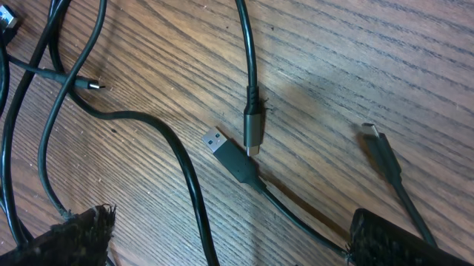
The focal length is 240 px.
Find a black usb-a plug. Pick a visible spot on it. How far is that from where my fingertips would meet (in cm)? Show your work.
Where the fingertips would meet: at (234, 219), depth: about 9.5 cm
Black usb-a plug: at (229, 154), depth: about 14.8 cm
Forward = object depth - fingertip depth = 14.8 - 9.5 = 5.3 cm
Right of the fingertips: about -0.3 cm
Down from the fingertips: about -2.1 cm
Distance = sqrt(forward^2 + right^2 + down^2) = sqrt(5.3^2 + (-0.3)^2 + (-2.1)^2) = 5.7 cm
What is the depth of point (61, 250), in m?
0.069
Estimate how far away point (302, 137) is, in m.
0.144
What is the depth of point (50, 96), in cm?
18.8
